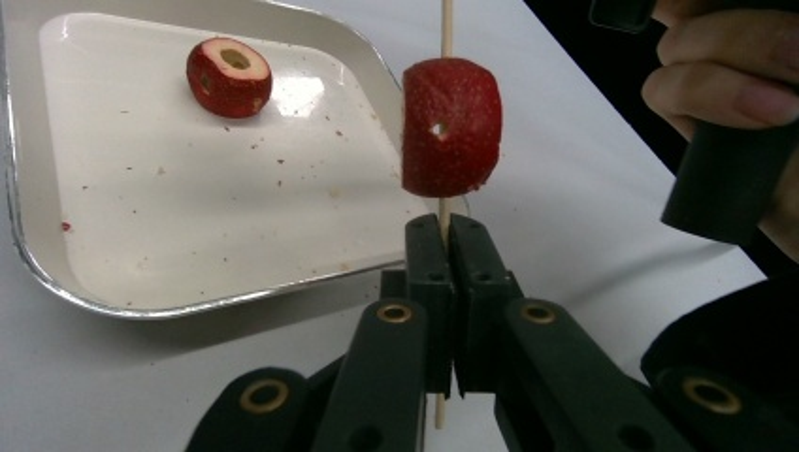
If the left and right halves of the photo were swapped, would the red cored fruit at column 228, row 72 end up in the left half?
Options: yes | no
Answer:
no
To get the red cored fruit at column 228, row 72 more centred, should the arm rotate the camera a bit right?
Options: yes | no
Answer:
no
